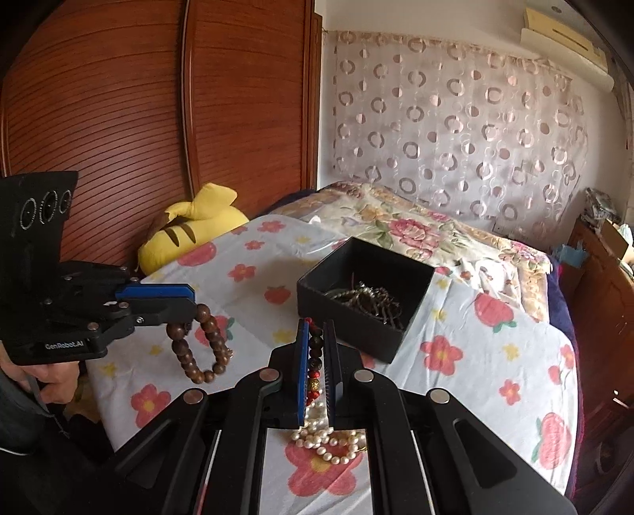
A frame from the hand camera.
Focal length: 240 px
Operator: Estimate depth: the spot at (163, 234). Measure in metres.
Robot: It's roughly 0.60 m from the lens.
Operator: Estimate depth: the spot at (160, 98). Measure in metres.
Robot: It's roughly 0.56 m from the lens.
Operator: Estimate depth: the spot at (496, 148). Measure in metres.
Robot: It's roughly 1.32 m from the lens.
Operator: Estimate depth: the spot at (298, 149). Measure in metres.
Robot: It's roughly 1.24 m from the lens.
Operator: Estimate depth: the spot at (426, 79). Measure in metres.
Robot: It's roughly 1.35 m from the lens.
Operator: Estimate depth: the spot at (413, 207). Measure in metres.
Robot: It's roughly 1.29 m from the lens.
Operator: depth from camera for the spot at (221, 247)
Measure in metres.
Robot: 0.43 m, roughly.
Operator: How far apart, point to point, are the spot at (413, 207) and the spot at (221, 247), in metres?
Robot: I'd say 1.17 m.
